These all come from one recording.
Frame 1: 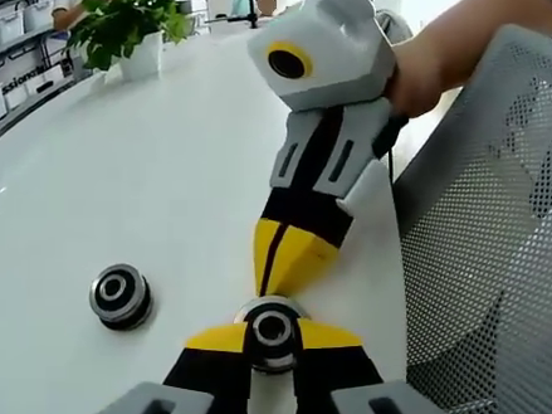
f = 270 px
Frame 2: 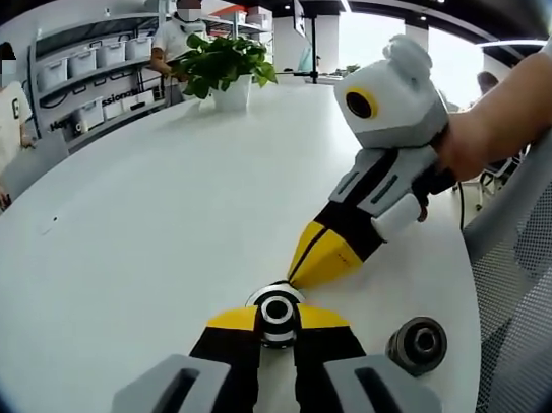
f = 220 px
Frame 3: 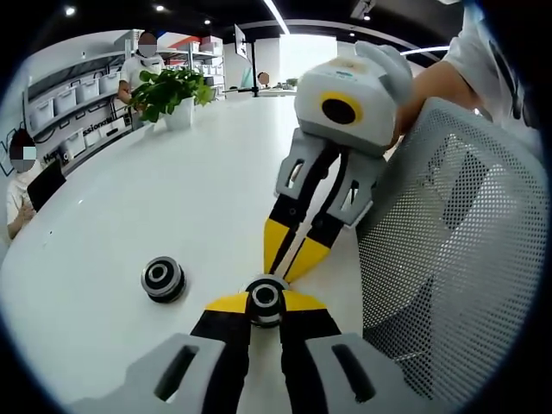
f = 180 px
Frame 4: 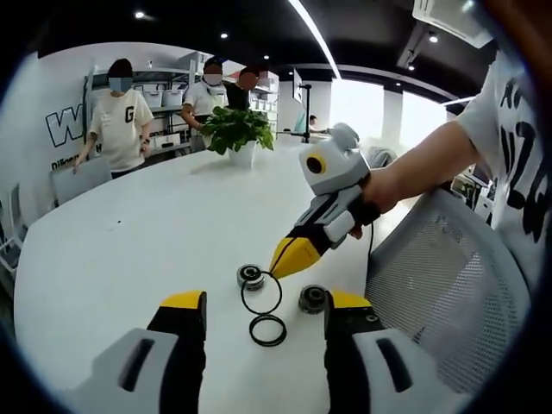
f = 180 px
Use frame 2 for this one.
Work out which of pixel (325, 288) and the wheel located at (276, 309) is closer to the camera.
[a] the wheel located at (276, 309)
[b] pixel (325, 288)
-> [a]
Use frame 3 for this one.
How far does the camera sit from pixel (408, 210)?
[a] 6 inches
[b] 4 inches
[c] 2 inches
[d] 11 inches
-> [a]
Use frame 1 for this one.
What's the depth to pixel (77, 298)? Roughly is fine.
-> 6 inches
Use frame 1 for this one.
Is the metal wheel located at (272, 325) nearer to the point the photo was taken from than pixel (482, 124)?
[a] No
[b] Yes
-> [b]
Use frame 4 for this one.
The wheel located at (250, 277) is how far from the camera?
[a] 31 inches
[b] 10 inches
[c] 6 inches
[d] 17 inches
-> [b]
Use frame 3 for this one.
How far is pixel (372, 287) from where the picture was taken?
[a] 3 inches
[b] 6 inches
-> [b]
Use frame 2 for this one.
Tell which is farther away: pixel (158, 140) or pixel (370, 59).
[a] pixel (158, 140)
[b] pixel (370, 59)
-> [b]
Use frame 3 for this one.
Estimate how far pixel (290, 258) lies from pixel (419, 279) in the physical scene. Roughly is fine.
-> 5 inches
